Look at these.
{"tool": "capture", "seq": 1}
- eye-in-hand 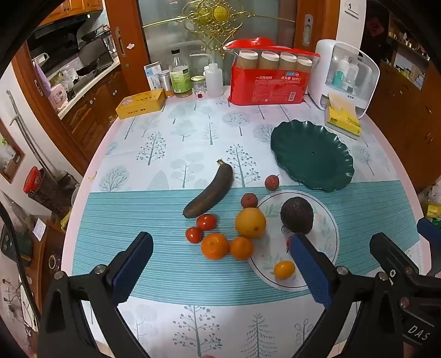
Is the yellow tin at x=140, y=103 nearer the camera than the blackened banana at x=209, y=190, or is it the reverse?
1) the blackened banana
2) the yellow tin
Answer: 1
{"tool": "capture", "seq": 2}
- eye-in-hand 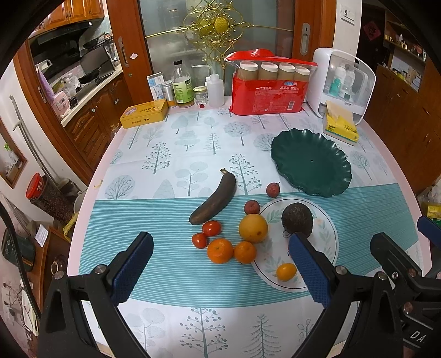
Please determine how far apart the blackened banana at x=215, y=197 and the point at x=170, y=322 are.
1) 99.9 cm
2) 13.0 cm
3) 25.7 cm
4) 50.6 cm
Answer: 3
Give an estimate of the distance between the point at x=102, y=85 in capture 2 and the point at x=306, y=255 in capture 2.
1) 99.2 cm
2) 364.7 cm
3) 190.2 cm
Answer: 3
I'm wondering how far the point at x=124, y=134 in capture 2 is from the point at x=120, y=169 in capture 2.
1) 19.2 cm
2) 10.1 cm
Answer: 1
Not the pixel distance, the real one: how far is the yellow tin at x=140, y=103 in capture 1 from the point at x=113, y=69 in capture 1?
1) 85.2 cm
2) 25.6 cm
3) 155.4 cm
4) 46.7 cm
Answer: 3
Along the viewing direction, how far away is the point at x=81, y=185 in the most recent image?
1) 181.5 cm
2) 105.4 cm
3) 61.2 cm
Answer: 2
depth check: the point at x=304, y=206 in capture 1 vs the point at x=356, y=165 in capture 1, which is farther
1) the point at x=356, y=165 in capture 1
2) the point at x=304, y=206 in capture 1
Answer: 1
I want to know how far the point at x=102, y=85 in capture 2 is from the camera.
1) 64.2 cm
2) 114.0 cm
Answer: 2
